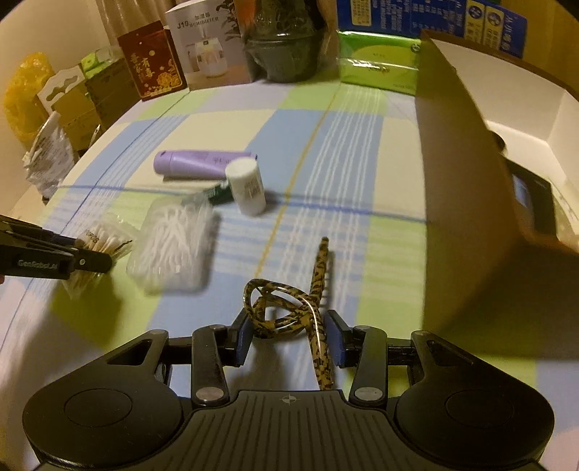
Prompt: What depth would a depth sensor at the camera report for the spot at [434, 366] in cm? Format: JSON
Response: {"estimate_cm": 6.5}

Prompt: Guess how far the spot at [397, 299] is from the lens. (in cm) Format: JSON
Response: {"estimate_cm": 17.2}

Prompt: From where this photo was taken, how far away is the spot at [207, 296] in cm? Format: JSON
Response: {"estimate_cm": 19.1}

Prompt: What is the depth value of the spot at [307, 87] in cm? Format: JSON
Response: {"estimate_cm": 37.4}

